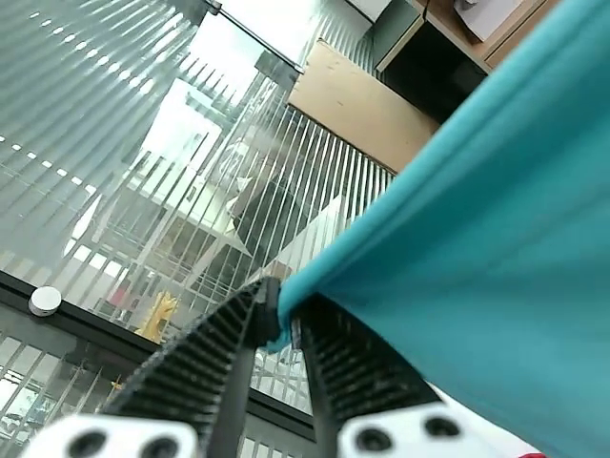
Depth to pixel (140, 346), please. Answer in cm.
59.9
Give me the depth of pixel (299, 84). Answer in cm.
131.6
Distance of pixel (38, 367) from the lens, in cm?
54.4
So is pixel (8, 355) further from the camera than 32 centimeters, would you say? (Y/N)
Y
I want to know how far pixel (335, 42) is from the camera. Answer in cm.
170.1
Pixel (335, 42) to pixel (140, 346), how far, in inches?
57.6
